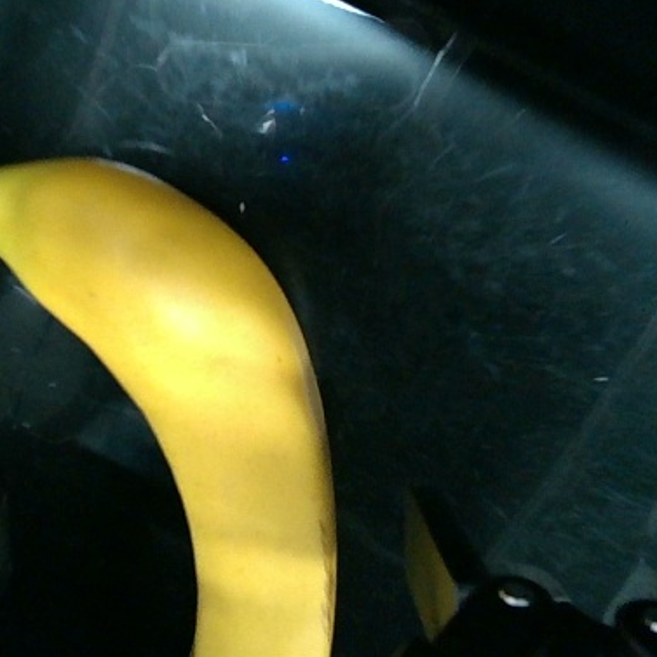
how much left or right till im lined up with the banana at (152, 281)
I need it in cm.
Left by 0.8 centimeters

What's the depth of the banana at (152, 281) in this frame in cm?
Roughly 12.4 centimeters

